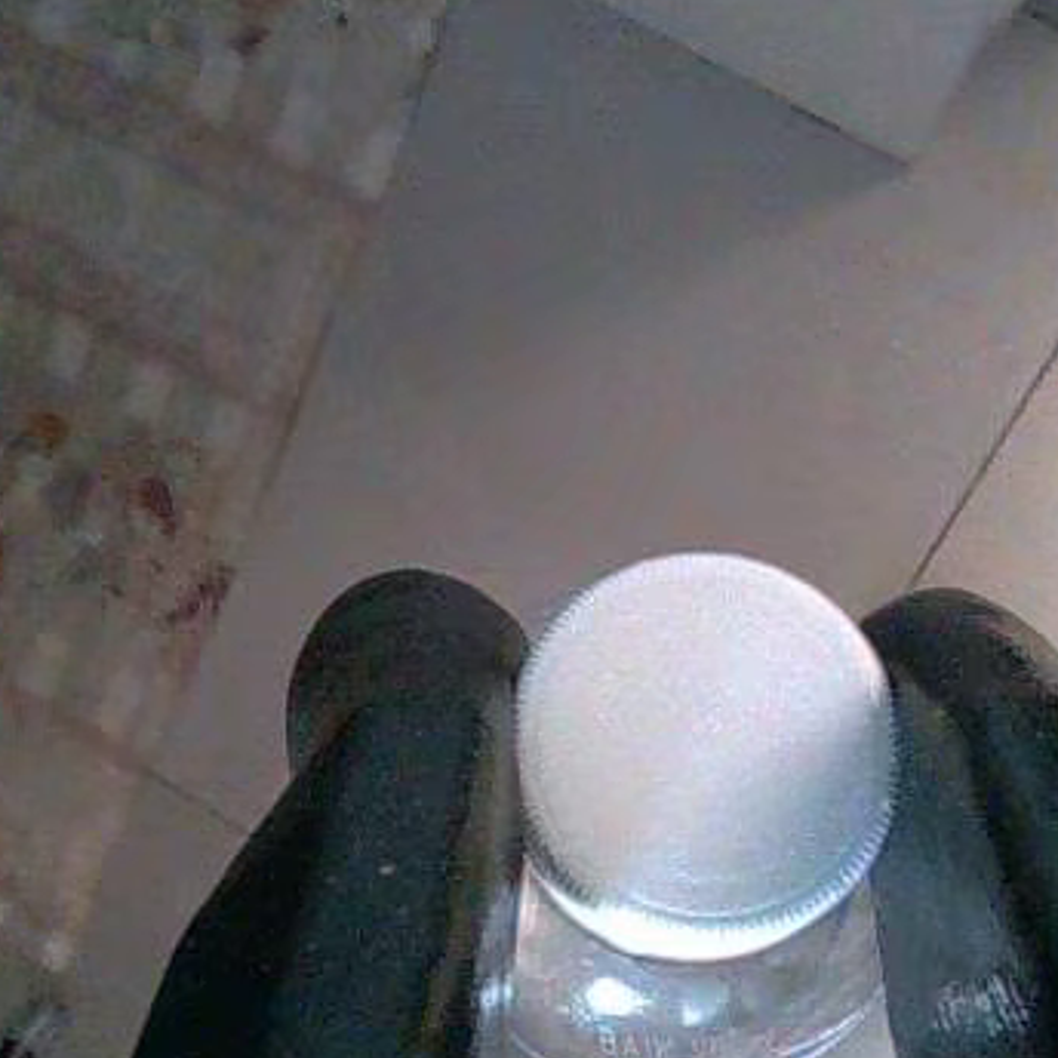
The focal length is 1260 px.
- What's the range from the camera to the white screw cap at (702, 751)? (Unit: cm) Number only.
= 8.8
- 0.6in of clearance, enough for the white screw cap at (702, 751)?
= No.
